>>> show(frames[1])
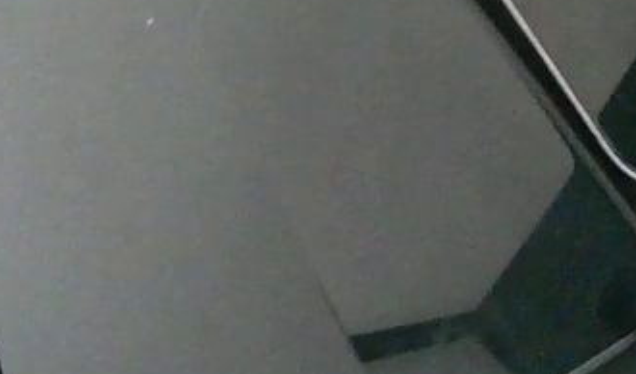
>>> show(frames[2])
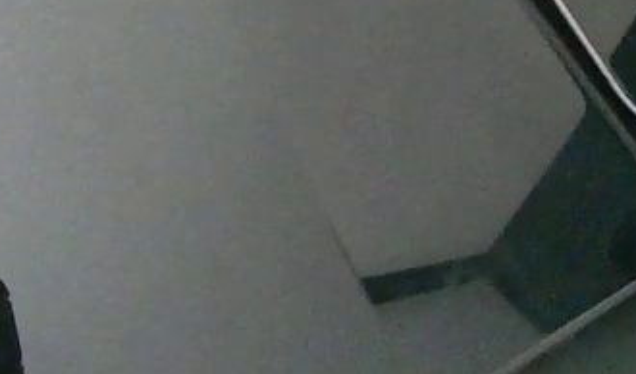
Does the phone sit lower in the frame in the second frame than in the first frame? No
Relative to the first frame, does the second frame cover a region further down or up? Down
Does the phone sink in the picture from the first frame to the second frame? No
